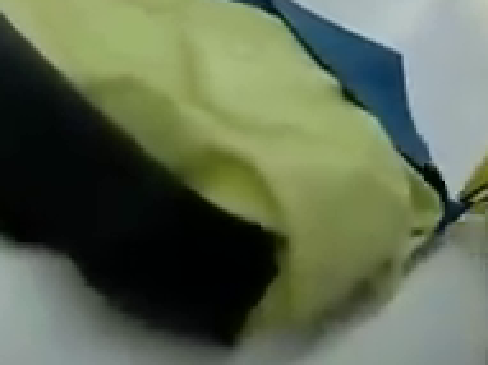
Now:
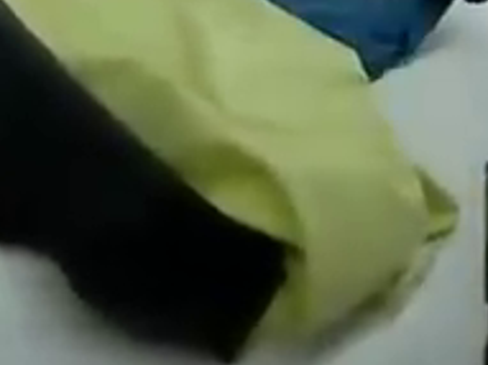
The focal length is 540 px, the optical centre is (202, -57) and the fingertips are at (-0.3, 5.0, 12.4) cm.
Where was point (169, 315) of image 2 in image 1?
[174, 305]
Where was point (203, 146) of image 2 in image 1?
[201, 153]
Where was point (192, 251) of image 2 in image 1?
[195, 248]
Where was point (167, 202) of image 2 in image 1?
[171, 205]
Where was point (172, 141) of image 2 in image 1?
[173, 149]
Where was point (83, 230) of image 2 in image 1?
[94, 230]
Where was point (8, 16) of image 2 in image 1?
[19, 40]
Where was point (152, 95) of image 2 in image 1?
[153, 109]
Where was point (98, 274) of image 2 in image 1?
[112, 271]
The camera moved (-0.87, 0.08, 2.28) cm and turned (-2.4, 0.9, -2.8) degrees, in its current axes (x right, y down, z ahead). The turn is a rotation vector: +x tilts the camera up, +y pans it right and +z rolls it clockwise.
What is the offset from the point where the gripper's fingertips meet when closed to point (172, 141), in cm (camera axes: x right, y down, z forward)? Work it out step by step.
Same point in image 1: (173, 149)
Lens distortion: noticeable, but triangulation still works here
Corrected for the turn = (173, 149) rotated by (2.4, -0.9, 2.8) degrees = (156, 122)
Parallax in y = 122 − 141 = -19 px
Pixels from centre = 122 − (-57) = 179 px
Depth = (focal length × move down − pixels from centre × move ahead) / parallax = (540 × 0.08 − 179 × 2.28) / (-19) = (43.2 − 408.12) / (-19) = -364.92 / (-19) = 19.2 cm
Right of the camera ≈ -1.1 cm
Down from the camera ≈ 7.4 cm
From the fingertips = (right, down, depth) − fingertips = (-1.1, 7.4, 19.2) − (-0.3, 5.0, 12.4) = (-0.8, 2.4, 6.8) cm
Between the fingers? no
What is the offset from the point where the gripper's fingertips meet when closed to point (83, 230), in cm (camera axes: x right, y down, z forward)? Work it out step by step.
Same point in image 1: (94, 230)
Lens distortion: noticeable, but triangulation still works here
Corrected for the turn = (94, 230) rotated by (2.4, -0.9, 2.8) degrees = (74, 197)
Parallax in y = 197 − 230 = -33 px
Pixels from centre = 197 − (-57) = 254 px
Depth = (focal length × move down − pixels from centre × move ahead) / parallax = (540 × 0.08 − 254 × 2.28) / (-33) = (43.2 − 579.12) / (-33) = -535.92 / (-33) = 16.2 cm
Right of the camera ≈ -4.1 cm
Down from the camera ≈ 9.8 cm
From the fingertips = (right, down, depth) − fingertips = (-4.1, 9.8, 16.2) − (-0.3, 5.0, 12.4) = (-3.8, 4.8, 3.8) cm
Between the fingers? no
